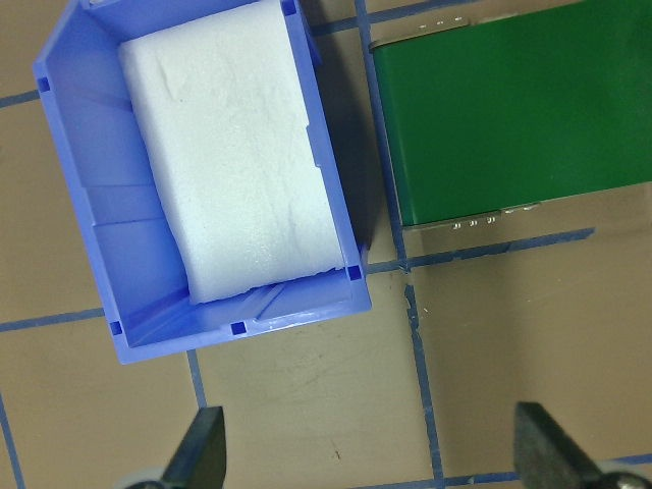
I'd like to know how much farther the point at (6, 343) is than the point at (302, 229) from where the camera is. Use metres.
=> 0.086 m
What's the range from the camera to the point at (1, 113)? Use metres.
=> 0.497 m
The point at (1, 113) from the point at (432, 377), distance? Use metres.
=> 0.530 m
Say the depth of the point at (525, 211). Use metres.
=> 0.457 m
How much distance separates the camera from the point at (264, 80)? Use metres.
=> 0.436 m
